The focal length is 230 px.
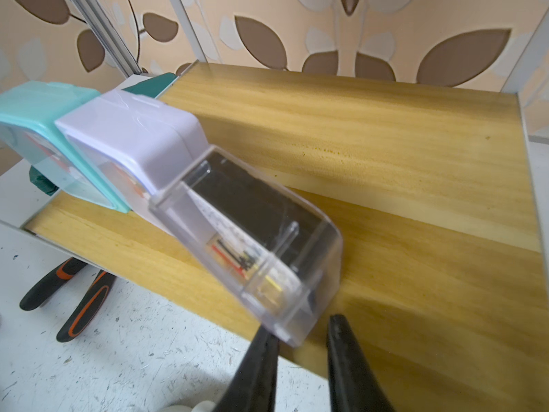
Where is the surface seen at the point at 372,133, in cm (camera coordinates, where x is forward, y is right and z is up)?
(15.4, 6.9, 4.7)

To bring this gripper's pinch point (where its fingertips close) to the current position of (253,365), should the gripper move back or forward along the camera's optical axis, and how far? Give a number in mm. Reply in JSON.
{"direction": "back", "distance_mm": 21}

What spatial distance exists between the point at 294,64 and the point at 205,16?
0.195m

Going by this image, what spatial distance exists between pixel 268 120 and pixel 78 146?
0.388 ft

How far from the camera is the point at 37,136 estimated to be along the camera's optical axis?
12.5 centimetres

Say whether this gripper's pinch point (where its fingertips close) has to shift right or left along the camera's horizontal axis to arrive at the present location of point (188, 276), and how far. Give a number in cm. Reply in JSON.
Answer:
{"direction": "left", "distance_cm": 5.6}

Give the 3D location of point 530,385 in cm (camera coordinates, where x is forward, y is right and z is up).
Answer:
(7.6, 9.5, -6.2)

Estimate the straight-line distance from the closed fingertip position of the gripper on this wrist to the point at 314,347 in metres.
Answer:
0.010

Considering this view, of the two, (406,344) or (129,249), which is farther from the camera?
(129,249)

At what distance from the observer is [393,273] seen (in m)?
0.104

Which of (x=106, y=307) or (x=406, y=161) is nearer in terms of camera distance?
(x=406, y=161)

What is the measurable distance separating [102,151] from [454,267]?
15.9 cm

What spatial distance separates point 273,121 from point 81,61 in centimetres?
67.1

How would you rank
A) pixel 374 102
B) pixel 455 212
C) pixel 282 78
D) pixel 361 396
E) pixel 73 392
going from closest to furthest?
pixel 361 396, pixel 455 212, pixel 374 102, pixel 282 78, pixel 73 392

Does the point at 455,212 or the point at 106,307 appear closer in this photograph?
the point at 455,212

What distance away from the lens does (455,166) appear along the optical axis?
126 millimetres

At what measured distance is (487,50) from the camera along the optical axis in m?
0.284

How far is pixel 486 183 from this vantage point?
11.7 cm

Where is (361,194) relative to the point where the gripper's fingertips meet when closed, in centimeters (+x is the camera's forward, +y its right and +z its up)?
(3.5, 4.0, 5.5)

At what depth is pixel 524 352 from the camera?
0.081 m

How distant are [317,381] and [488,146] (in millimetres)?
230

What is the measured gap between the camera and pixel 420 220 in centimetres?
11.4

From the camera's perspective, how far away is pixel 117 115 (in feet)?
0.361

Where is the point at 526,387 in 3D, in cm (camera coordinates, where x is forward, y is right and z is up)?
(7.6, 9.3, -6.3)

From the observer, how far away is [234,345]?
0.831ft

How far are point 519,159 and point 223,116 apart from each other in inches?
8.20

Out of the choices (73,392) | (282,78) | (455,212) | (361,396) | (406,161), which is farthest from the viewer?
(73,392)
